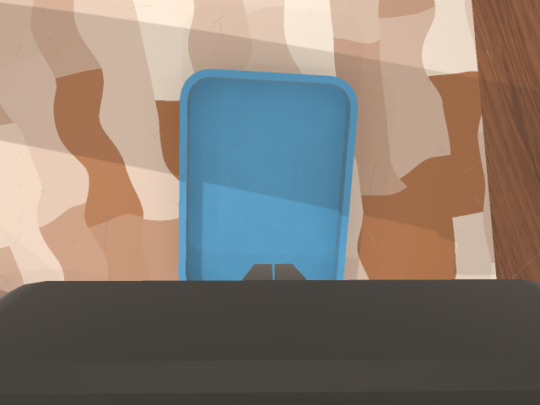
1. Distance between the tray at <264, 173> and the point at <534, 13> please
about 19.5 centimetres
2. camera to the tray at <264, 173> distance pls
about 25.3 centimetres
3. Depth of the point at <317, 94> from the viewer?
about 24.6 centimetres
